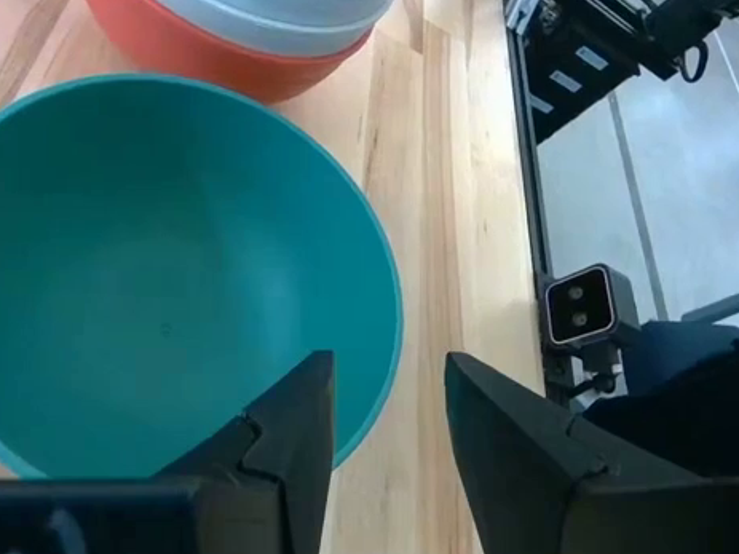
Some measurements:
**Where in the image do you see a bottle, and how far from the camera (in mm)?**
bottle not found

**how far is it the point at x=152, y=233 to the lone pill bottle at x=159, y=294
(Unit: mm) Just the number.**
can't see any lone pill bottle

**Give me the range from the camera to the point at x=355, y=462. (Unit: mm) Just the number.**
237

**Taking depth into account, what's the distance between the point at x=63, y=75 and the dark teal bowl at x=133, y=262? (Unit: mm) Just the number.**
103

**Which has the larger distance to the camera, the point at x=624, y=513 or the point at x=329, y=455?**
point at x=329, y=455

